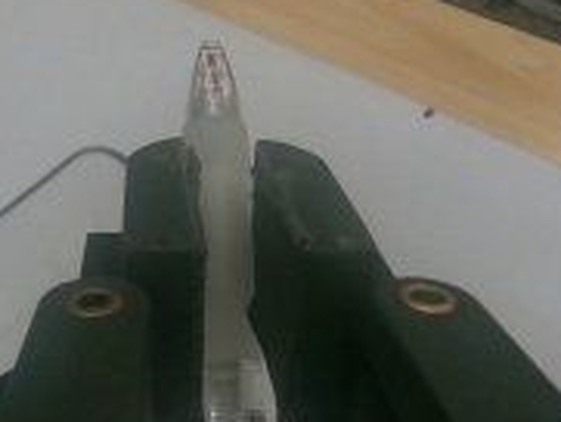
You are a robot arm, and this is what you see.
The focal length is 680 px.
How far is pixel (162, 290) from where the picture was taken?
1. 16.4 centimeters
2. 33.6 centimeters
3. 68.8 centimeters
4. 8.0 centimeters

4. 8.0 centimeters

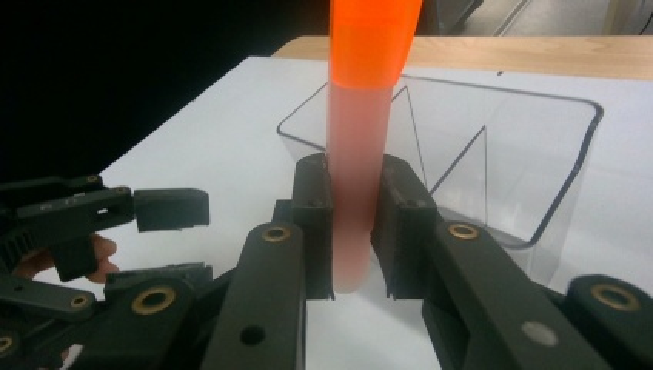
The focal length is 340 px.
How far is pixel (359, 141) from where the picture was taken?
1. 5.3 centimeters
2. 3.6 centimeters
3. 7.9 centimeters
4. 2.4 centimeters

3. 7.9 centimeters

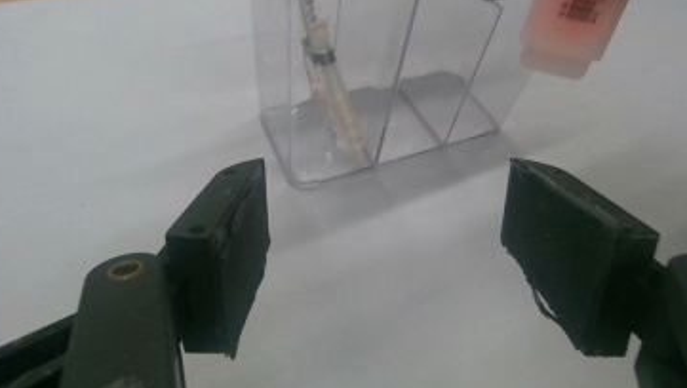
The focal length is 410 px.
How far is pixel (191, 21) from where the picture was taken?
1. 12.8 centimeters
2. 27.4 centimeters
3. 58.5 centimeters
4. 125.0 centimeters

2. 27.4 centimeters

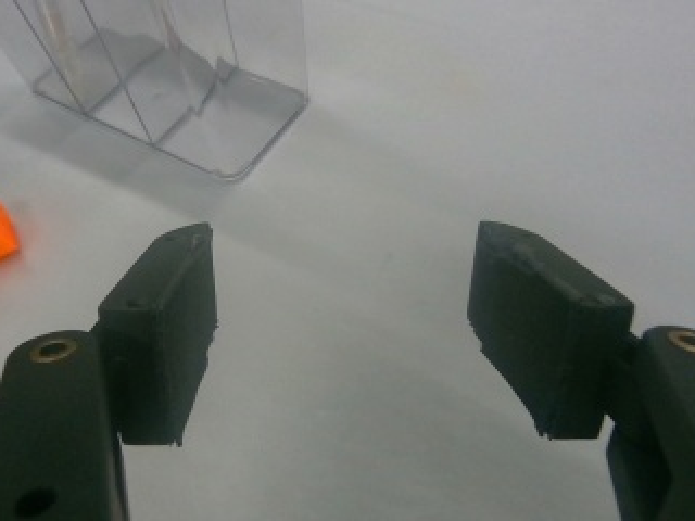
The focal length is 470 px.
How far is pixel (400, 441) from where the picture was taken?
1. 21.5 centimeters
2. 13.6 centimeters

2. 13.6 centimeters

